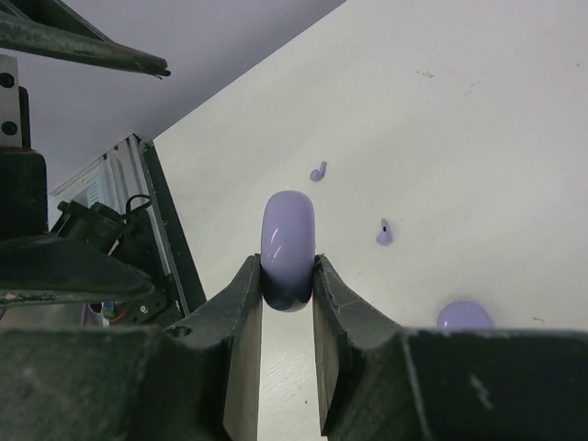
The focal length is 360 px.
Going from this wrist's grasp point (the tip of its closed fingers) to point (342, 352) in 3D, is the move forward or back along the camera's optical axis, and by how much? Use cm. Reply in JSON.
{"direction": "back", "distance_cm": 8.0}

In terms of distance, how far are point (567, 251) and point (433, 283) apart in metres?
0.129

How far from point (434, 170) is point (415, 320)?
0.604 ft

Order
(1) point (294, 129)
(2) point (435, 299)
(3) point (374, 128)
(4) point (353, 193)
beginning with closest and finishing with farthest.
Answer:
(2) point (435, 299) < (4) point (353, 193) < (3) point (374, 128) < (1) point (294, 129)

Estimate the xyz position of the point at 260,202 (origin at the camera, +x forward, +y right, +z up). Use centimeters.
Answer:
(52.1, -4.8, 2.8)

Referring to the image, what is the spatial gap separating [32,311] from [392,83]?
693 millimetres

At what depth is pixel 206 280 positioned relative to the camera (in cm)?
49.7

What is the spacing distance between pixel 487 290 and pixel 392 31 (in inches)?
17.10

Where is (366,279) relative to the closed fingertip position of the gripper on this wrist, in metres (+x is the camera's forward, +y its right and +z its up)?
(0.261, 0.084, -0.050)

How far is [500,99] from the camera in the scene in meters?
0.448

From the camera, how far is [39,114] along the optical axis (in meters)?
0.630

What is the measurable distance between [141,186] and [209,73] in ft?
0.863

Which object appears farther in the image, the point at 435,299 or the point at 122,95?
the point at 122,95

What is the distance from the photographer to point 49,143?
674 millimetres

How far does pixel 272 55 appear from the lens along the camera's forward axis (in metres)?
0.668

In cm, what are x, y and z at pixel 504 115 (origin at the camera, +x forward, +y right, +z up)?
(43.6, 25.9, 13.1)

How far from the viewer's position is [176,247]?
21.69 inches

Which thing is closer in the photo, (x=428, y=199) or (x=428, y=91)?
(x=428, y=199)

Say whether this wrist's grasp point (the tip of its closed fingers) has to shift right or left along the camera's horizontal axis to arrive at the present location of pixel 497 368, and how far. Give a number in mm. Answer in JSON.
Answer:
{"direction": "right", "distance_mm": 20}

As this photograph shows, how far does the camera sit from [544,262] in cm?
35.0

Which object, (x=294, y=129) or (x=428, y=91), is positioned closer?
(x=428, y=91)

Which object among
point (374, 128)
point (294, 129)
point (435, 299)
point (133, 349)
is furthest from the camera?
point (294, 129)

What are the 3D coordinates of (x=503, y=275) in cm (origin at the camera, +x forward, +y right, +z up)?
(35.8, 21.2, -5.4)

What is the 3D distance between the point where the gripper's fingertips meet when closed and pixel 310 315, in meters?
0.284

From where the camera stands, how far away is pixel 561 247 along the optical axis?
350 millimetres

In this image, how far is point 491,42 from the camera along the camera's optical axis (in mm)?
491

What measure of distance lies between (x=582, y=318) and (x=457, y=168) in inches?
7.74
